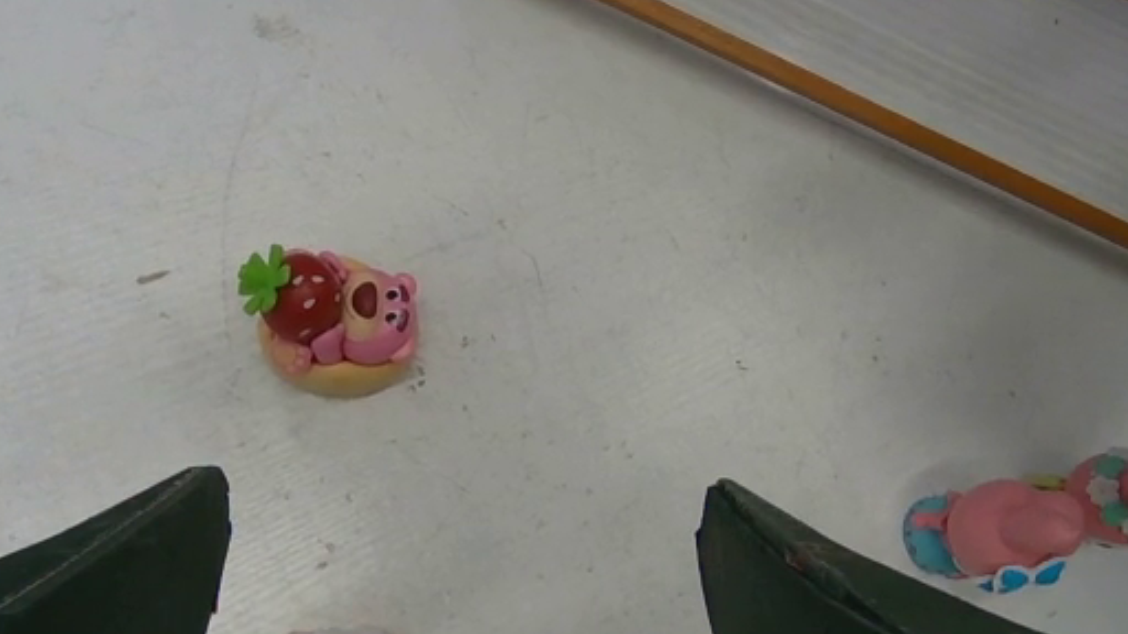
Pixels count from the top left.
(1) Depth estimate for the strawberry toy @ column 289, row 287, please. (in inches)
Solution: 11.7 inches
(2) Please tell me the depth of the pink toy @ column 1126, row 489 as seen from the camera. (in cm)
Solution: 33.9 centimetres
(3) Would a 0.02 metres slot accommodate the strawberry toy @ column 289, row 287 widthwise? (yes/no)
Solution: no
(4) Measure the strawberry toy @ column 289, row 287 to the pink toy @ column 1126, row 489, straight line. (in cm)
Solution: 33.2 centimetres
